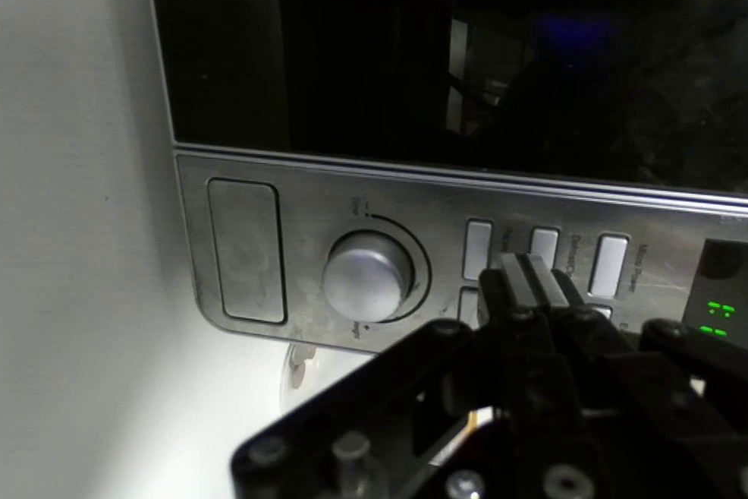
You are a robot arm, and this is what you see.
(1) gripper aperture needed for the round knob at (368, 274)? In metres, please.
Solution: 0.031 m
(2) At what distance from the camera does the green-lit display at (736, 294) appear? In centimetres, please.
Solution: Depth: 17.9 cm.
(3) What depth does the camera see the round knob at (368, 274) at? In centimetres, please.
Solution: The camera is 19.4 cm from the round knob at (368, 274).
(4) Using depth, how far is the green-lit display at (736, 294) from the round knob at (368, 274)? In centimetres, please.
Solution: That's roughly 12.1 cm.
